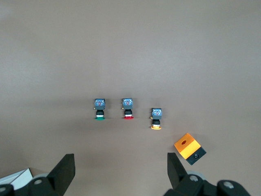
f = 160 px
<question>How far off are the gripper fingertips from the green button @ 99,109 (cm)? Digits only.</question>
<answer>42.4</answer>
